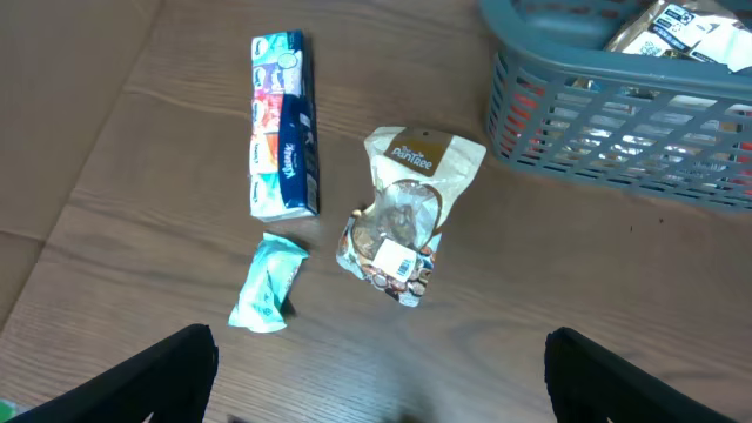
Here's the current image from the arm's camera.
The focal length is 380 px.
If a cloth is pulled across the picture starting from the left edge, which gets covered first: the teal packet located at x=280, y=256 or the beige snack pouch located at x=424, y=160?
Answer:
the teal packet
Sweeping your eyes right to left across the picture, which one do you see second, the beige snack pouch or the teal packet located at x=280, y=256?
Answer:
the teal packet
